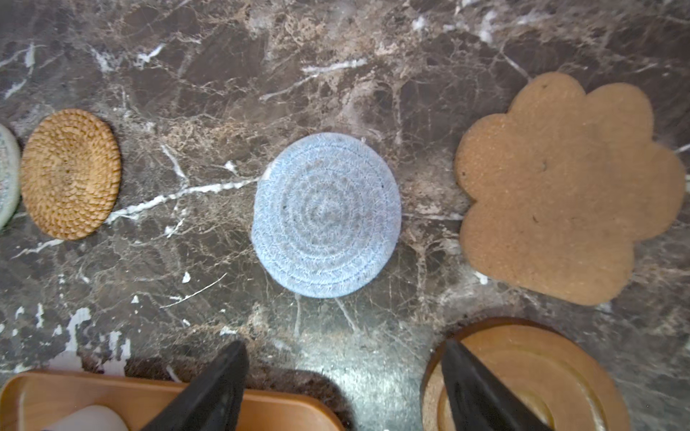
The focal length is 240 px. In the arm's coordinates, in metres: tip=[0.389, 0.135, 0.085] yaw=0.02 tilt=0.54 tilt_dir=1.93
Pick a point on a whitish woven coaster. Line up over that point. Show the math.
Whitish woven coaster: at (327, 204)
Where the gripper would land: (361, 297)
Gap right in the picture ≈ -0.022 m
Gap up in the picture ≈ 0.060 m
Picture right, in the arm's axes = (cos(yaw), sin(yaw)) = (cos(0.02), sin(0.02)) = (1.000, 0.020)
Picture up, in the arm's axes = (-sin(yaw), cos(yaw)) = (-0.020, 1.000)
Move = gap right × picture right + gap up × picture up = -0.022 × (1.000, 0.020) + 0.060 × (-0.020, 1.000) = (-0.023, 0.060) m
New position = tip + move = (0.389, 0.135) + (-0.023, 0.060) = (0.366, 0.195) m
Distance to move = √((-0.023)² + 0.060²) = 0.064 m
Lined up already (within 0.02 m)? 0.064 ≥ 0.02, so no
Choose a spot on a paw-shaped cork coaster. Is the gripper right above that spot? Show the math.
Paw-shaped cork coaster: at (576, 187)
Where the gripper would land: (361, 297)
Gap right in the picture ≈ 0.126 m
Gap up in the picture ≈ 0.066 m
Picture right, in the arm's axes = (cos(yaw), sin(yaw)) = (cos(0.02), sin(0.02)) = (1.000, 0.020)
Picture up, in the arm's axes = (-sin(yaw), cos(yaw)) = (-0.020, 1.000)
Move = gap right × picture right + gap up × picture up = 0.126 × (1.000, 0.020) + 0.066 × (-0.020, 1.000) = (0.125, 0.069) m
New position = tip + move = (0.389, 0.135) + (0.125, 0.069) = (0.514, 0.204) m
Distance to move = √(0.125² + 0.069²) = 0.143 m
Lined up (within 0.02 m)? 0.143 ≥ 0.02, so no
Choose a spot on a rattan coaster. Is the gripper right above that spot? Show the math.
Rattan coaster: at (70, 159)
Where the gripper would land: (361, 297)
Gap right in the picture ≈ -0.250 m
Gap up in the picture ≈ 0.102 m
Picture right, in the arm's axes = (cos(yaw), sin(yaw)) = (cos(0.02), sin(0.02)) = (1.000, 0.020)
Picture up, in the arm's axes = (-sin(yaw), cos(yaw)) = (-0.020, 1.000)
Move = gap right × picture right + gap up × picture up = -0.250 × (1.000, 0.020) + 0.102 × (-0.020, 1.000) = (-0.252, 0.097) m
New position = tip + move = (0.389, 0.135) + (-0.252, 0.097) = (0.137, 0.232) m
Distance to move = √((-0.252)² + 0.097²) = 0.270 m
Lined up (within 0.02 m)? 0.270 ≥ 0.02, so no
